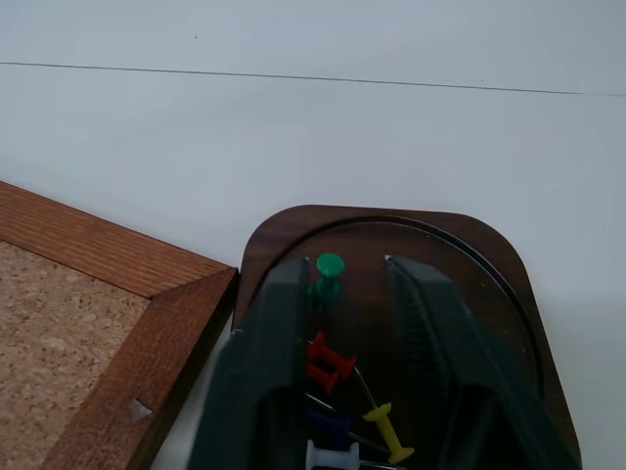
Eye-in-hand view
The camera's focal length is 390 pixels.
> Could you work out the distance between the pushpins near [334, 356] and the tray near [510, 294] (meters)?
approximately 0.070 m
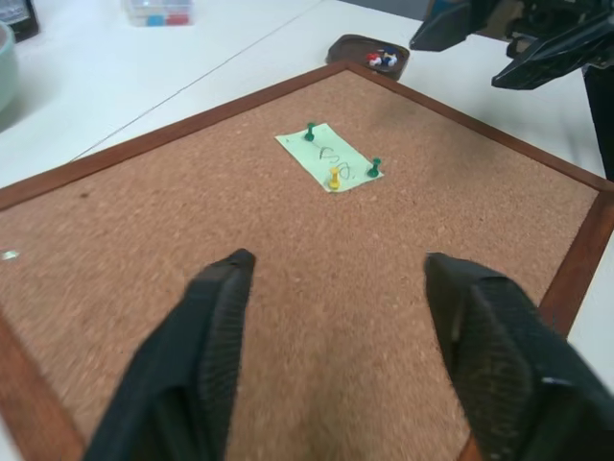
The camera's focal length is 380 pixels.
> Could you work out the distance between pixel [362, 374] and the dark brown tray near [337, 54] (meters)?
approximately 0.389 m
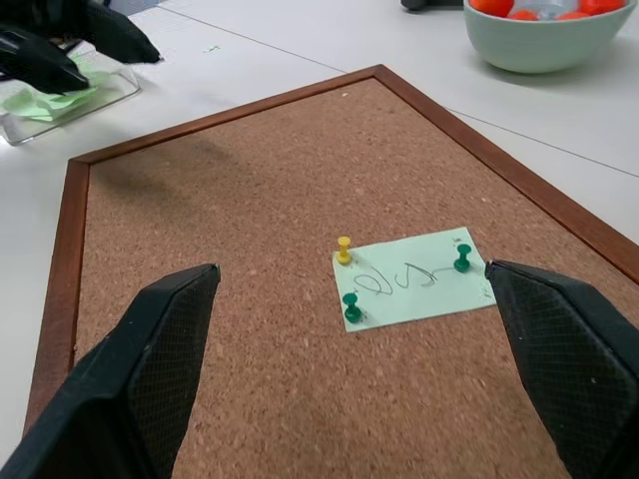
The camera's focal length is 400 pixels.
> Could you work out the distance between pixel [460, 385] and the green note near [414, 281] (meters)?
approximately 0.056 m
